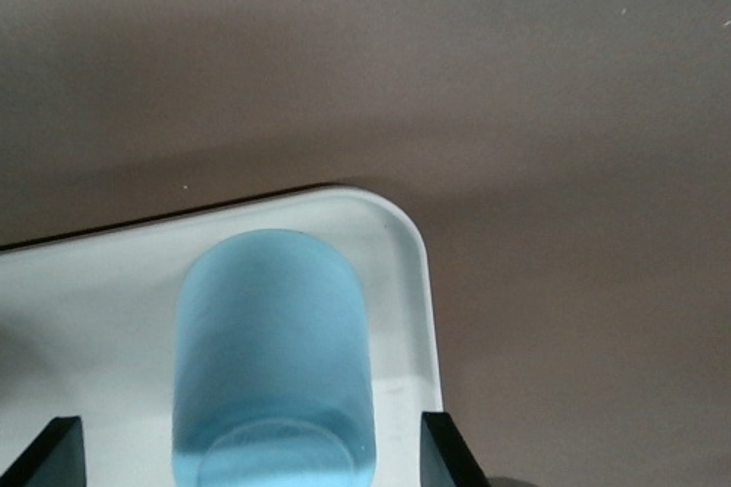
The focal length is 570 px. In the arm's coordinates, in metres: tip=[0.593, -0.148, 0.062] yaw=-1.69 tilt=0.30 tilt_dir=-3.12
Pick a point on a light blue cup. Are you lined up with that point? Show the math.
Light blue cup: pixel (275, 409)
Spot straight below the gripper: (255, 425)
Gap right in the image ≈ 0.005 m
Gap up in the image ≈ 0.022 m
Image right, in the arm's axes = (cos(yaw), sin(yaw)) = (cos(-1.69), sin(-1.69)) = (-0.119, -0.993)
Image up, in the arm's axes = (-sin(yaw), cos(yaw)) = (0.993, -0.119)
Move = gap right × image right + gap up × image up = 0.005 × (-0.119, -0.993) + 0.022 × (0.993, -0.119) = (0.021, -0.008) m
New position = tip + move = (0.593, -0.148) + (0.021, -0.008) = (0.614, -0.156) m
Distance to move = √(0.021² + (-0.008)²) = 0.022 m
Lined up (within 0.02 m)? 0.022 ≥ 0.02, so no
